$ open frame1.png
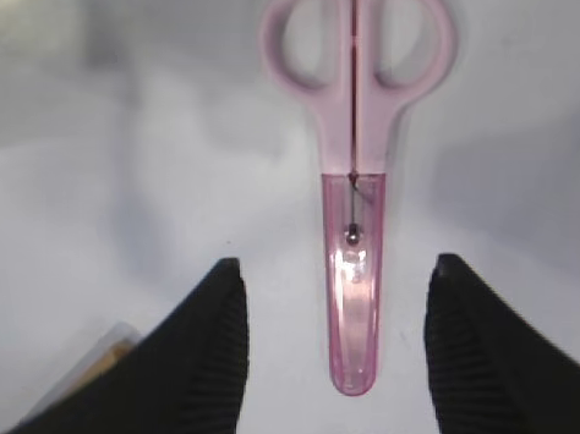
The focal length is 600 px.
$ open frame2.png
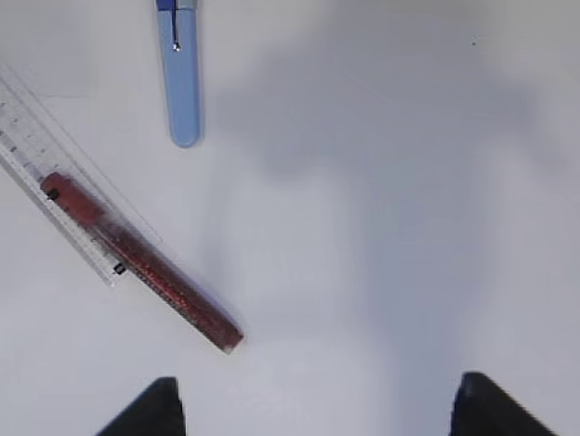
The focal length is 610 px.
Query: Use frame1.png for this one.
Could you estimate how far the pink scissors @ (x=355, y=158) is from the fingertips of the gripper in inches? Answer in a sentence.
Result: It measures 2.2in.
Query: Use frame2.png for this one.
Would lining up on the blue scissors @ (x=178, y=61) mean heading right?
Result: No
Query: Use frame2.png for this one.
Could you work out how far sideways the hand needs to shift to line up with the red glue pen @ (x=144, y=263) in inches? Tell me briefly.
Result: Roughly 3.4in to the left for the red glue pen @ (x=144, y=263).
